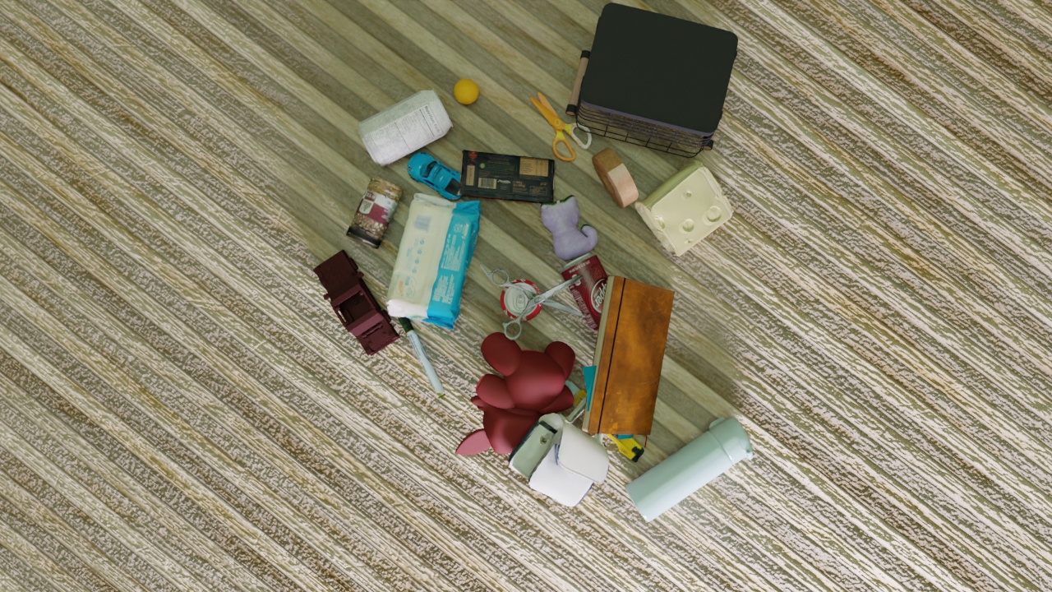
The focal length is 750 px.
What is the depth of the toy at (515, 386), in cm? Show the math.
Edges: (503, 333), (503, 455)
Actual span ≈ 18.7 cm
Span in pixels = 455 - 333 = 122 px
Distance from the camera = focal length · actual span / span in pixels = 750 · 18.7 / 122 = 115.0 cm
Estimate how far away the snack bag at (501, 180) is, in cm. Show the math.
Edges: (460, 173), (553, 181)
Actual span ≈ 15.0 cm
Span in pixels = √((553 - 460)² + (181 - 173)²) = 93 px
Distance from the camera = focal length · actual span / span in pixels = 750 · 15.0 / 93 = 121.0 cm
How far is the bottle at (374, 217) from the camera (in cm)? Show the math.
Edges: (388, 181), (361, 241)
Actual span ≈ 10.5 cm
Span in pixels = √((388 - 361)² + (241 - 181)²) = 66 px
Distance from the camera = focal length · actual span / span in pixels = 750 · 10.5 / 66 = 119.3 cm
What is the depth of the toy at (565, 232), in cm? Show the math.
Edges: (559, 200), (582, 256)
Actual span ≈ 9.6 cm
Span in pixels = √((582 - 559)² + (256 - 200)²) = 61 px
Distance from the camera = focal length · actual span / span in pixels = 750 · 9.6 / 61 = 118.0 cm
